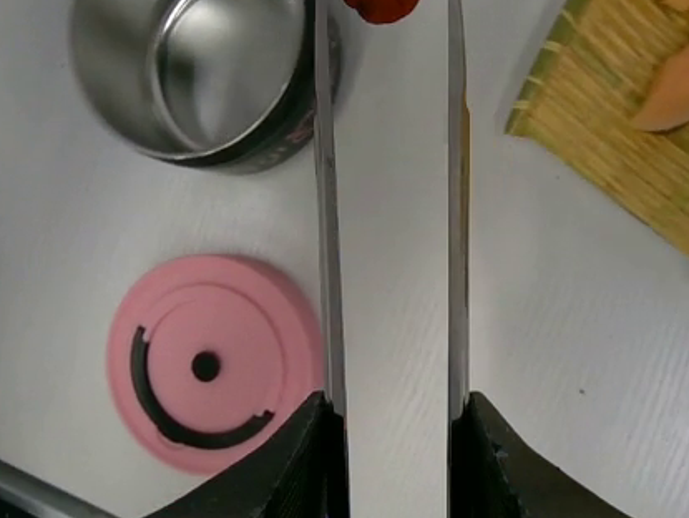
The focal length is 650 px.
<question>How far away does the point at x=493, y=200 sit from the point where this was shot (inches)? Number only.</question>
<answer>13.0</answer>
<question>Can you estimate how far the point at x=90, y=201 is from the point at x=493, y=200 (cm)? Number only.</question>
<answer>23.3</answer>
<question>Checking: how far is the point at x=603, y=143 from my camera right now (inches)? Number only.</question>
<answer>11.5</answer>
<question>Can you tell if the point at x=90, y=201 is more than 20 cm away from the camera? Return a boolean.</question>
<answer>True</answer>
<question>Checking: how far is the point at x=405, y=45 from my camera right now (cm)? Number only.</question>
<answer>34.4</answer>
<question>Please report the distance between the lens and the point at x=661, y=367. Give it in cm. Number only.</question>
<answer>30.5</answer>
